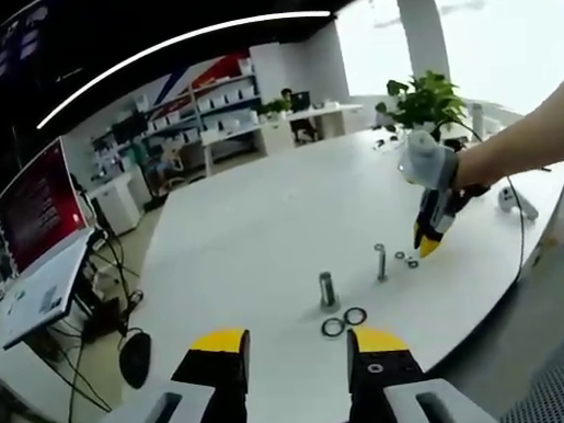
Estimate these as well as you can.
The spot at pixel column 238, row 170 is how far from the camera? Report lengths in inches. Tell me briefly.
That's 44.5 inches.
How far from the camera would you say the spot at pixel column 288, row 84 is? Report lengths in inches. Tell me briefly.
Its depth is about 193.4 inches.
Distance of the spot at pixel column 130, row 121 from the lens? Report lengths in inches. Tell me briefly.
It's about 123.4 inches away.
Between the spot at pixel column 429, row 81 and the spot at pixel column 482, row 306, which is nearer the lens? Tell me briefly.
the spot at pixel column 482, row 306
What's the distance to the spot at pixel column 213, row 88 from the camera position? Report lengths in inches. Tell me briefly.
Roughly 183.9 inches from the viewpoint.
